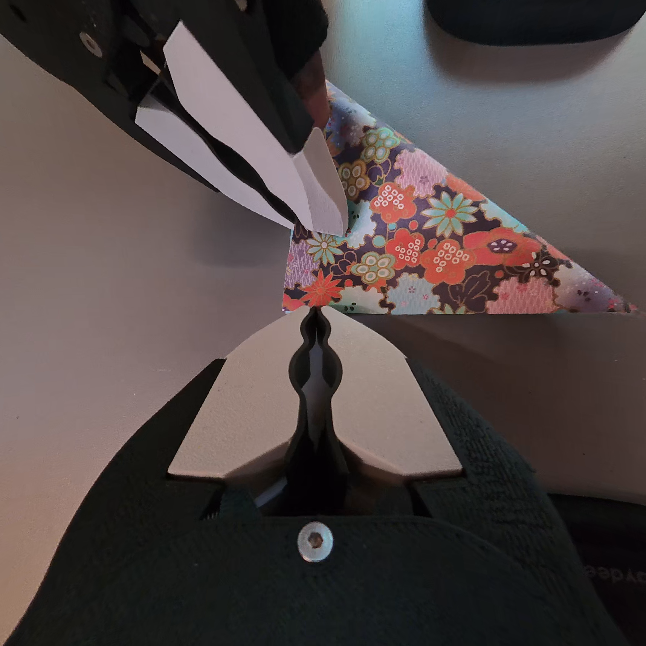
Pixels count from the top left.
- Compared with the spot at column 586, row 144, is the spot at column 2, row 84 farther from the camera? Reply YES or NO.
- YES.
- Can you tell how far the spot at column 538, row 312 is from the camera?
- 4.9 inches.
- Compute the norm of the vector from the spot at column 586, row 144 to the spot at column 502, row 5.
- 3.6 inches.
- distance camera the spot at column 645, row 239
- 5.7 inches.
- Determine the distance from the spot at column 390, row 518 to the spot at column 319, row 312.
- 3.1 inches.
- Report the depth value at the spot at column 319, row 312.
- 4.7 inches.
